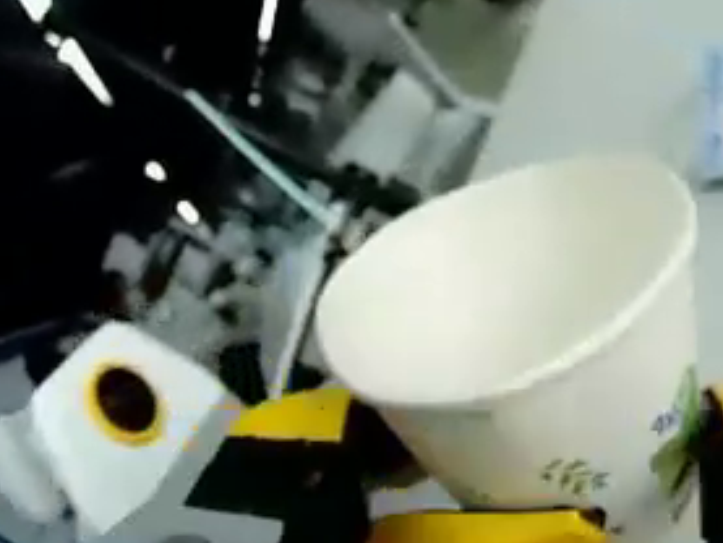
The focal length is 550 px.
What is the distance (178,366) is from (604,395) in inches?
5.77

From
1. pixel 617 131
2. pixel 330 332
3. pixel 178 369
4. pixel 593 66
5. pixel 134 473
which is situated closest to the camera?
pixel 330 332

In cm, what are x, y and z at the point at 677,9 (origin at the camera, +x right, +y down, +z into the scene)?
(27.3, -22.8, 38.9)

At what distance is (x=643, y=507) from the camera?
3.32 inches

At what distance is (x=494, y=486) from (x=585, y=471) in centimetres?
1.4

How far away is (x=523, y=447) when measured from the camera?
0.07 metres

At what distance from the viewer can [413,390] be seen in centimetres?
7.6

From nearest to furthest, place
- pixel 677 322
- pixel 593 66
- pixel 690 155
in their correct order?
pixel 677 322 < pixel 690 155 < pixel 593 66

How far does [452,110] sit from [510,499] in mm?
1823

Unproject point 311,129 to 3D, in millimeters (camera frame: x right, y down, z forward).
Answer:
(-474, -1258, 4922)

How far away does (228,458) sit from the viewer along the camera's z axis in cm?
9.0

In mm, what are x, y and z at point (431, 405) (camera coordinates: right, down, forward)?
(9, 18, 73)

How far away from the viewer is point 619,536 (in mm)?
88

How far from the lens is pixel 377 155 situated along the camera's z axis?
7.133 ft

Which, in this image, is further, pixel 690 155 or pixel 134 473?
pixel 690 155

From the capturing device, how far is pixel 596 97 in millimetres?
478

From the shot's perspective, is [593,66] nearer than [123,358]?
No

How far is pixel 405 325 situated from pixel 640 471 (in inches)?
1.80

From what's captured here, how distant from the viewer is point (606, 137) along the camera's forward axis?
0.44 meters

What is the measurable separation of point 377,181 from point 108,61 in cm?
48.1

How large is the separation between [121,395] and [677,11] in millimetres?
492

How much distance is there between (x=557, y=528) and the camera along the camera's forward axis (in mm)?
75

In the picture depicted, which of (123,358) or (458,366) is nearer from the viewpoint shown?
(458,366)
